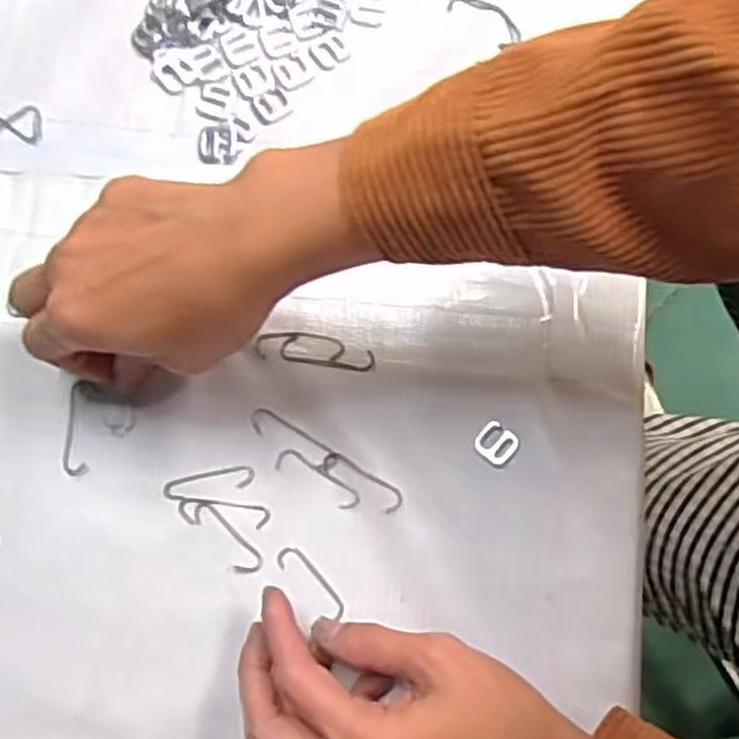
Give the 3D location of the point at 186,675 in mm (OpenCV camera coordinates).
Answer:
(-78, 134, 350)

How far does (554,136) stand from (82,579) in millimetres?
275

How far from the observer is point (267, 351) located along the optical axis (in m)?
0.390

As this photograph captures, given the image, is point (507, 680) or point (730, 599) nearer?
point (507, 680)

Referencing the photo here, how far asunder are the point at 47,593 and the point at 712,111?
1.083ft

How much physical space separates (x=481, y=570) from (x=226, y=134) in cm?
24.7

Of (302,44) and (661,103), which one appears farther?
(302,44)

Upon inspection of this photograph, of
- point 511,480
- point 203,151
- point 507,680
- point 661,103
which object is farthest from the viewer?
point 203,151

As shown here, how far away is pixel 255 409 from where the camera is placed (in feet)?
1.257

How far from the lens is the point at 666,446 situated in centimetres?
50.3

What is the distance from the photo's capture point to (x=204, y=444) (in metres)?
0.381

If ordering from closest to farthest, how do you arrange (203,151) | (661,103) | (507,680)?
(661,103) < (507,680) < (203,151)

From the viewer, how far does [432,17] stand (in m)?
0.438

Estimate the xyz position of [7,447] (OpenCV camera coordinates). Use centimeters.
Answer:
(-16.1, 3.9, 39.4)

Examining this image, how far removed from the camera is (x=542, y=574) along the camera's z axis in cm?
34.2

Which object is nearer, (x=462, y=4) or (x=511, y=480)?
(x=511, y=480)

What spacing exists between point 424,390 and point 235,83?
18.6 cm

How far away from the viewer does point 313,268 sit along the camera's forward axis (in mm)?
304

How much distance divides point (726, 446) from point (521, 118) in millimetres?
317

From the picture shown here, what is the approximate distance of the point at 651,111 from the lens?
0.244 meters

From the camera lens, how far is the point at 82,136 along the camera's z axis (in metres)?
0.437

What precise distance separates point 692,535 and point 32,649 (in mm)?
349

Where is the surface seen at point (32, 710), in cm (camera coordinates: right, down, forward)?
(-14.3, 14.8, 35.7)
